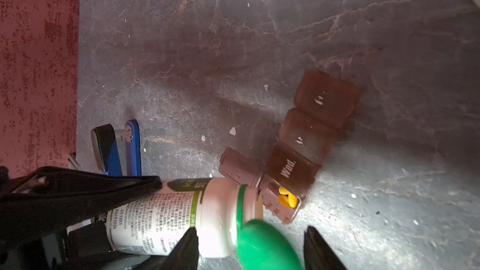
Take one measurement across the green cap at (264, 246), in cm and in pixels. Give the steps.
True size ≈ 2.8 cm
Opposite edges: (240, 265), (281, 234)
Apparent size = √((281 - 240)² + (265 - 234)²) = 51 px
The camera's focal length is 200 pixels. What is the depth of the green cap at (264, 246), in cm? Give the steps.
Depth = focal length × true size / apparent size = 200 × 2.8 / 51 = 11.0 cm
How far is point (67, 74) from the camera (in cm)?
53.4
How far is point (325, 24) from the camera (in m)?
0.161
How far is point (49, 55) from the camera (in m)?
0.498
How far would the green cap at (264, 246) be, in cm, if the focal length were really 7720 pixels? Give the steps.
Depth = focal length × true size / apparent size = 7720 × 2.8 / 51 = 423.8 cm
